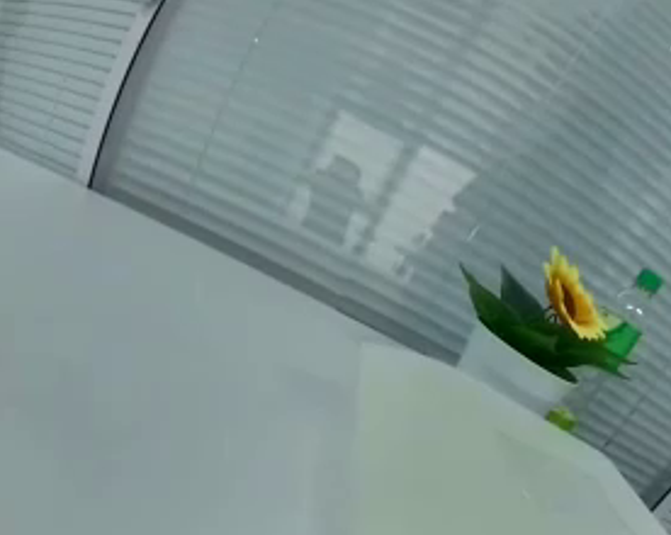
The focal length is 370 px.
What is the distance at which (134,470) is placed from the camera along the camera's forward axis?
17.2 centimetres

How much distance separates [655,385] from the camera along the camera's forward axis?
0.389 m

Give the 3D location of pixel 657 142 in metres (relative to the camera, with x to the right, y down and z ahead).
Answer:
(0.390, -0.196, 0.370)

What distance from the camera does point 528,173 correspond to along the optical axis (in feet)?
1.389

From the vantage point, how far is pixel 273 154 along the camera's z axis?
1.644ft

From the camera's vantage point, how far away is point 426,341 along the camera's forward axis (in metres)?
0.477

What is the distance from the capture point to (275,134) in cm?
49.7

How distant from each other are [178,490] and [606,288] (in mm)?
509

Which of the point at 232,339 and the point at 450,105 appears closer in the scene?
the point at 232,339

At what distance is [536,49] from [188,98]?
0.440m

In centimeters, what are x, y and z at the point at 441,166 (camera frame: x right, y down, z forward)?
(12.3, -12.8, 45.1)

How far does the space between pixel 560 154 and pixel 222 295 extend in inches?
16.55

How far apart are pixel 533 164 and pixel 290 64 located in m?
0.325

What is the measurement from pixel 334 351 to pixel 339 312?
10.4 cm

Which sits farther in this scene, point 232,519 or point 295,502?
point 295,502

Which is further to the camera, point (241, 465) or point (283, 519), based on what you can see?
point (241, 465)

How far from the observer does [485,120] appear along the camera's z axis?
43.1 cm

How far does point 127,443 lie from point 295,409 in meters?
0.118

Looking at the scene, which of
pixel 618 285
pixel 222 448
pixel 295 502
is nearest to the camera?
pixel 295 502

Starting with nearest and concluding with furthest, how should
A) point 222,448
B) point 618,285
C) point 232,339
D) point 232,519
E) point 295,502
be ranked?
point 232,519 < point 295,502 < point 222,448 < point 232,339 < point 618,285

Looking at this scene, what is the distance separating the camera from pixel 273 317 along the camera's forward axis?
390mm

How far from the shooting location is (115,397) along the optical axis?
0.217 meters

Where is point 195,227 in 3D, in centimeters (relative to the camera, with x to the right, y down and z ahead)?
(-19.1, -5.9, 53.3)
